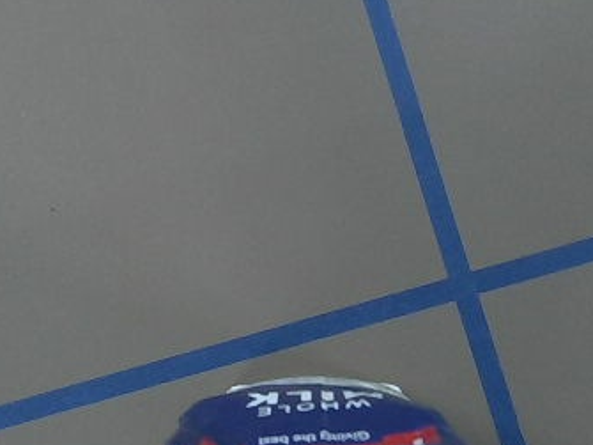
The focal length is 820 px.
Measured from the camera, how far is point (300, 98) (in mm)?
369

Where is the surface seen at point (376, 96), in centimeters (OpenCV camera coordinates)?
(3.5, -5.6, 36.9)

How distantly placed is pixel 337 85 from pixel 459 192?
2.81 inches

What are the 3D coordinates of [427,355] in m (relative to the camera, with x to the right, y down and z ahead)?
(0.056, 0.057, 0.352)

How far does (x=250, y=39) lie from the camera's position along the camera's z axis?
0.373m

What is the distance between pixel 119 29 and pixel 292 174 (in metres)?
0.104

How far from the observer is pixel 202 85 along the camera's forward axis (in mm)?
370

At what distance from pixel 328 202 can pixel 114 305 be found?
0.342 feet

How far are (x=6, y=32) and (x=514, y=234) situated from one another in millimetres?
245

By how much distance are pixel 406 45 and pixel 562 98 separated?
7.2 centimetres

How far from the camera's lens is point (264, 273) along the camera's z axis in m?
0.358

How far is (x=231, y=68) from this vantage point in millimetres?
371

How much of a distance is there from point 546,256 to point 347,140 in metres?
0.099

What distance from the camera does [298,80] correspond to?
1.215 feet

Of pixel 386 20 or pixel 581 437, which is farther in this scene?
pixel 386 20

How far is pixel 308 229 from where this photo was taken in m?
0.361

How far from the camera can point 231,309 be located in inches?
14.03

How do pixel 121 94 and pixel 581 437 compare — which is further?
pixel 121 94

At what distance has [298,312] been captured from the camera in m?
0.356

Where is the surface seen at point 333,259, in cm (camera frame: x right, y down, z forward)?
(1.6, 1.6, 35.9)
